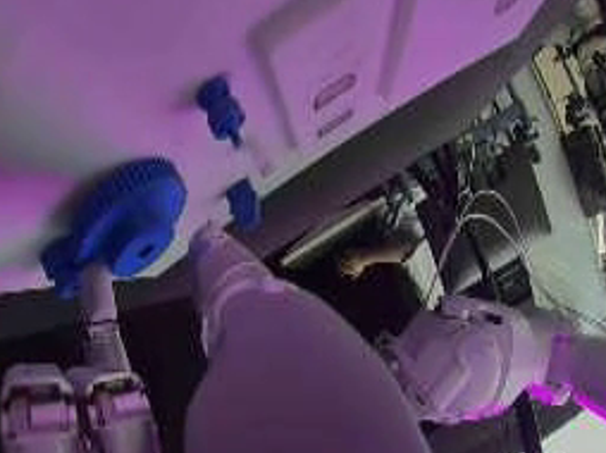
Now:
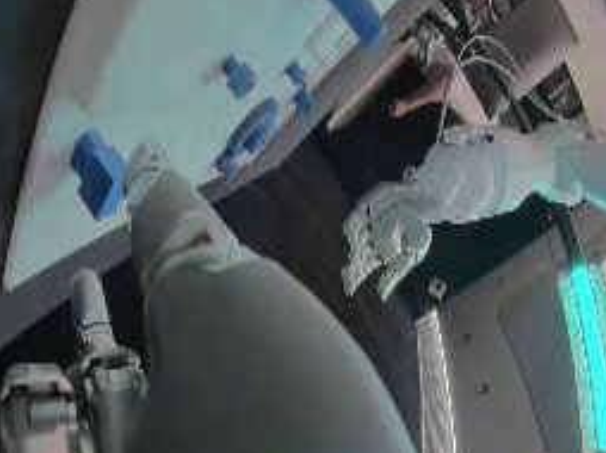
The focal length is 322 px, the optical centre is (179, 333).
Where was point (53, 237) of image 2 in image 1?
out of view
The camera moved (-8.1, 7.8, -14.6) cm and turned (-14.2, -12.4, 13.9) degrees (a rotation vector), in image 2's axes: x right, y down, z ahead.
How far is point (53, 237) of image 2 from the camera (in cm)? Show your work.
In image 1: out of view, so can't triangulate
Depth: about 17.3 cm
